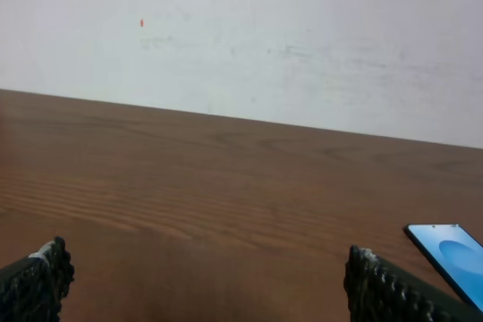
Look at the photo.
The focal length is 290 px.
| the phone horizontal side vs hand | right |
